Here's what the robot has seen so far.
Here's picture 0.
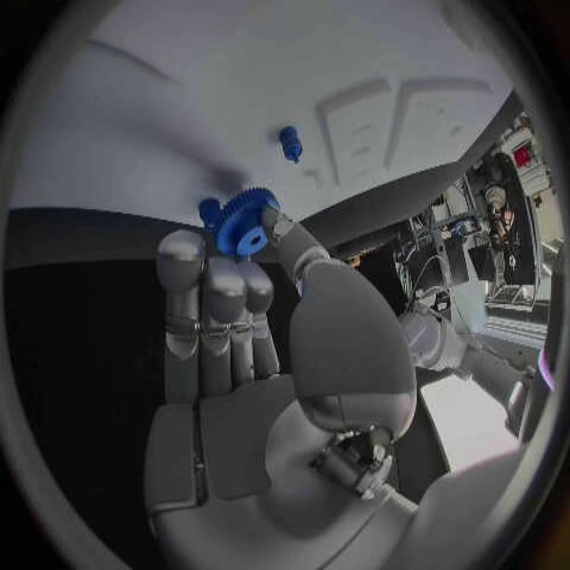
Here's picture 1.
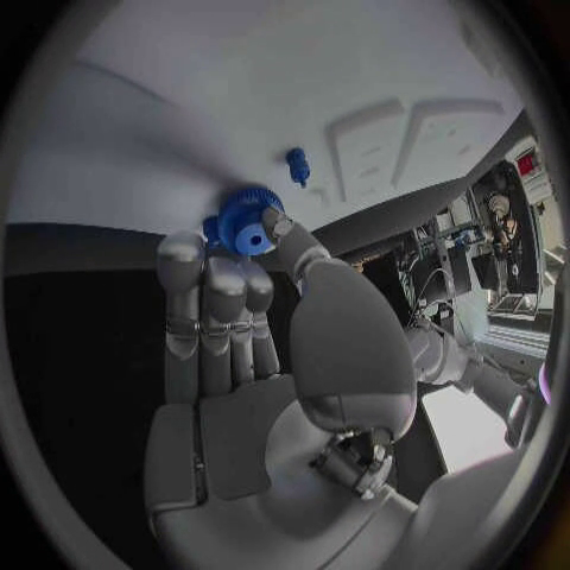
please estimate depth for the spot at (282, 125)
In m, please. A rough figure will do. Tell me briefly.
The camera is 0.07 meters from the spot at (282, 125).
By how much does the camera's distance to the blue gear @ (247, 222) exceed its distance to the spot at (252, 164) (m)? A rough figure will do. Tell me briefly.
About 0.02 meters.
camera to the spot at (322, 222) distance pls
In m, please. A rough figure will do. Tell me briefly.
Maybe 0.23 meters.
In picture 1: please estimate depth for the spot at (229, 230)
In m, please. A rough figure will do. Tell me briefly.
That's 0.13 meters.
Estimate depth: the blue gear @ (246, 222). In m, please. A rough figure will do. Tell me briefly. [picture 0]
Close to 0.11 meters.
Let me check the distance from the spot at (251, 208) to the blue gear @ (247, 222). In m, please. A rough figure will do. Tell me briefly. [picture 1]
Approximately 0.01 meters.
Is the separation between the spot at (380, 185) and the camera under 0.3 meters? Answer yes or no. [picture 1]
yes
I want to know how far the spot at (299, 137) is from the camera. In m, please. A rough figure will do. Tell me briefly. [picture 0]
Estimated at 0.10 meters.
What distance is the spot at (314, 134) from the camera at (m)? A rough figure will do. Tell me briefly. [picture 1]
It's 0.08 meters away.
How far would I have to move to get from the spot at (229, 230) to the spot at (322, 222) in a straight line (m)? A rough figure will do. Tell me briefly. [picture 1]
Straight line: 0.16 meters.
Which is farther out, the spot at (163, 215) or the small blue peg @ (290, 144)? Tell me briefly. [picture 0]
I'd go with the spot at (163, 215).
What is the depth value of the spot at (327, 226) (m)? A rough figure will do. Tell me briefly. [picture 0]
0.36 meters, roughly.
